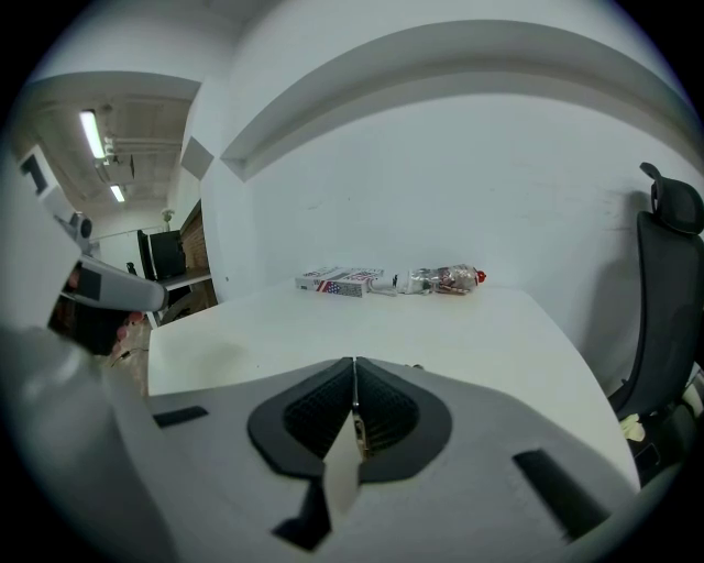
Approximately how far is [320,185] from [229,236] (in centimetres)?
66.5

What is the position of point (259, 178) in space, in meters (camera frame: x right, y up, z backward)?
(-0.526, 0.555, -0.774)

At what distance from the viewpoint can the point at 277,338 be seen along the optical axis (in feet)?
0.89

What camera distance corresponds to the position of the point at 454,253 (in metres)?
0.43

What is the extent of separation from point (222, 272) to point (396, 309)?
1018mm

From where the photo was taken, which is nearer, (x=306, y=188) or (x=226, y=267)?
(x=306, y=188)

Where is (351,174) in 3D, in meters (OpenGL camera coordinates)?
(-0.006, 0.357, -0.518)

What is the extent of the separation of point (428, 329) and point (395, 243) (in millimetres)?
318

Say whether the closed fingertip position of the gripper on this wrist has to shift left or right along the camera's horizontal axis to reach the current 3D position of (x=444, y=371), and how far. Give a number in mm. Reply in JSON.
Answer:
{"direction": "right", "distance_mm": 120}

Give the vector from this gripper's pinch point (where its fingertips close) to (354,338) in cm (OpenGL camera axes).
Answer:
(1.0, -4.7, -15.7)

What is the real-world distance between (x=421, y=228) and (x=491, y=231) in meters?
0.20

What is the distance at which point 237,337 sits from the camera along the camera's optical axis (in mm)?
272

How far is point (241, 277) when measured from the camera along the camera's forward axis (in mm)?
917

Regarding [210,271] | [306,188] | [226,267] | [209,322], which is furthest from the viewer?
[210,271]

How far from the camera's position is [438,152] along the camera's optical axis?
1.209 ft

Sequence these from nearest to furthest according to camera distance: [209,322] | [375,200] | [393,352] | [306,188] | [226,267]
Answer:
[393,352], [209,322], [375,200], [306,188], [226,267]

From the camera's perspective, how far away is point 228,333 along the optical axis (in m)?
0.28

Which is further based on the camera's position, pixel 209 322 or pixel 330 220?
pixel 330 220

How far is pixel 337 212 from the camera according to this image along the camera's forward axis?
0.59 m

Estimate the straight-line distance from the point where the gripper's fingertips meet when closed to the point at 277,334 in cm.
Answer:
22.6

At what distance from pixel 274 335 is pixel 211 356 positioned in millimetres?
117

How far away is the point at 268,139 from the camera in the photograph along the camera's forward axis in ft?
2.18

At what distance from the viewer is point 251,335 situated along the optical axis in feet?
0.91

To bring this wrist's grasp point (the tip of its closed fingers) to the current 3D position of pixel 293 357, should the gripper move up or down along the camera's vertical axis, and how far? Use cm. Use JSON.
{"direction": "down", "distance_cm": 6.5}

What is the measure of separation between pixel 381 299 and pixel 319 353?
21.6cm

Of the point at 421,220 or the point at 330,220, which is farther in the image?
the point at 330,220

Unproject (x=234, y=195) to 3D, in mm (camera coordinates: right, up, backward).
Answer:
(-722, 505, -824)
